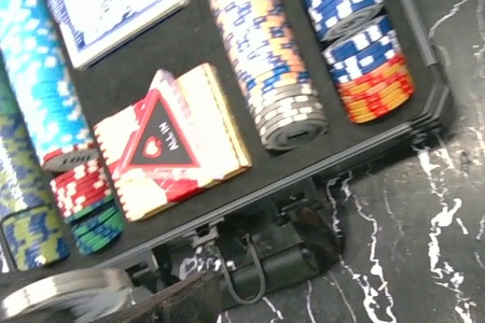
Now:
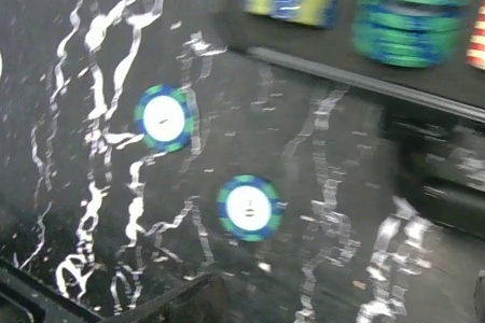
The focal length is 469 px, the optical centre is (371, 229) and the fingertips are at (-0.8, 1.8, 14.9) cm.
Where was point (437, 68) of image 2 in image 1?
[120, 236]
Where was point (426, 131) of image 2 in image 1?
[149, 268]
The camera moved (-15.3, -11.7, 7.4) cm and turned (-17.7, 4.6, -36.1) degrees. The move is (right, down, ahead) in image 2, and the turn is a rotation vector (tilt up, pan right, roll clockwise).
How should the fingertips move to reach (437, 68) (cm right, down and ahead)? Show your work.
In image 1: (120, 236)
Lens distortion: small
Corrected for the turn = (120, 236) rotated by (17.7, -4.6, 36.1) degrees = (143, -96)
Parallax in x = 143 - 437 = -294 px
Pixels from centre = 143 - 371 = -228 px
Depth = (focal length · move right - pixels from centre · move ahead) / parallax = (469 · (-15.3) - (-228) · 7.4) / (-294) = (-7175.7 - (-1687.2)) / (-294) = -5488.5 / (-294) = 18.7 cm
Right of the camera = (x - centre x) · depth / focal length = (437 - 371) · 18.7 / 469 = 2.6 cm
Down from the camera = (y - centre y) · depth / focal length = (68 - 229) · 18.7 / 469 = -6.4 cm
Offset = (right, down, depth) - fingertips = (2.6, -6.4, 18.7) - (-0.8, 1.8, 14.9) = (3.4, -8.2, 3.8) cm
If I closed now, would that point be between the fingertips? no
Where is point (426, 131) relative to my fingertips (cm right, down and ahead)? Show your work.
In image 1: (149, 268)
Lens distortion: small
Corrected for the turn = (149, 268) rotated by (17.7, -4.6, 36.1) degrees = (155, -40)
Parallax in x = 155 - 426 = -271 px
Pixels from centre = 155 - 371 = -216 px
Depth = (focal length · move right - pixels from centre · move ahead) / parallax = (469 · (-15.3) - (-216) · 7.4) / (-271) = (-7175.7 - (-1598.4)) / (-271) = -5577.3 / (-271) = 20.6 cm
Right of the camera = (x - centre x) · depth / focal length = (426 - 371) · 20.6 / 469 = 2.4 cm
Down from the camera = (y - centre y) · depth / focal length = (131 - 229) · 20.6 / 469 = -4.3 cm
Offset = (right, down, depth) - fingertips = (2.4, -4.3, 20.6) - (-0.8, 1.8, 14.9) = (3.2, -6.1, 5.7) cm
If I closed now, would that point be between the fingertips? no
